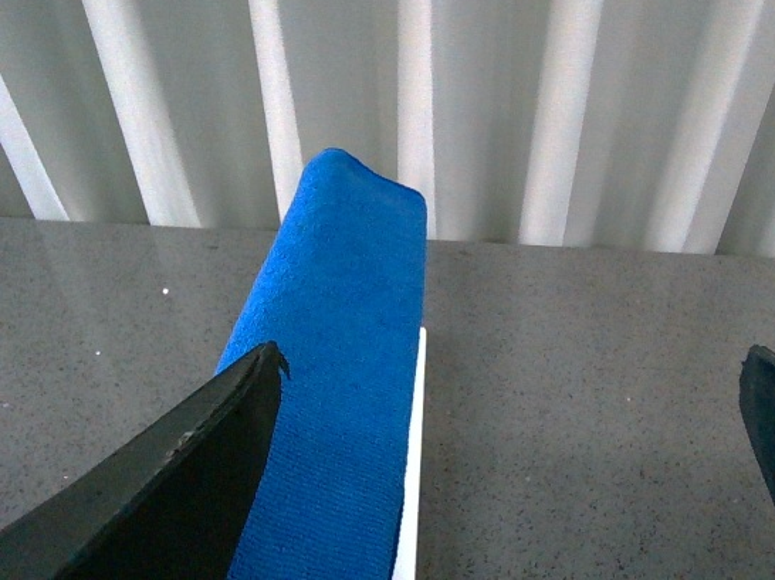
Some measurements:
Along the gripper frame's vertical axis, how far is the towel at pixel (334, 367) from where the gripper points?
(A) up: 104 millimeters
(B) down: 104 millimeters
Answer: (B) down: 104 millimeters
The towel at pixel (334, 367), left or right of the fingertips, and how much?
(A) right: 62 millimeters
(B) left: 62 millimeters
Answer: (B) left: 62 millimeters
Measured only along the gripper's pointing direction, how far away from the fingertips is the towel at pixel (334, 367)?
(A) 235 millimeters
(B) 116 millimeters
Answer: (B) 116 millimeters
